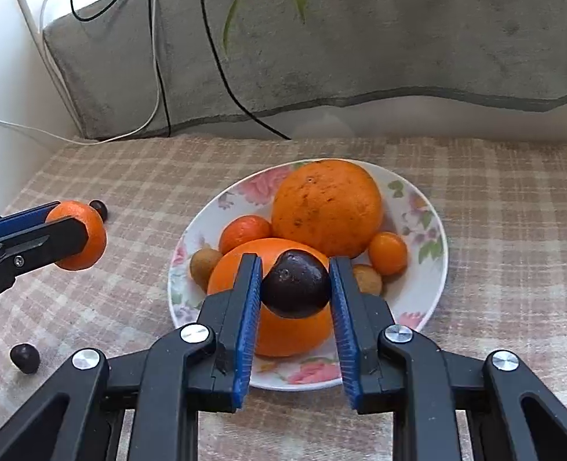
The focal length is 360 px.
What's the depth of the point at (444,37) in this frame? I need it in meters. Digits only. 0.247
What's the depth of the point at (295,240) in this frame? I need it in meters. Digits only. 0.212
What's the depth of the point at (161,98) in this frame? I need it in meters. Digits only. 0.417
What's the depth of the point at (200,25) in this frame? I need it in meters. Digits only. 0.320
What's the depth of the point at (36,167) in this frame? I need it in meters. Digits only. 0.467
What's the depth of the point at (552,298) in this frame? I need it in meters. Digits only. 0.181
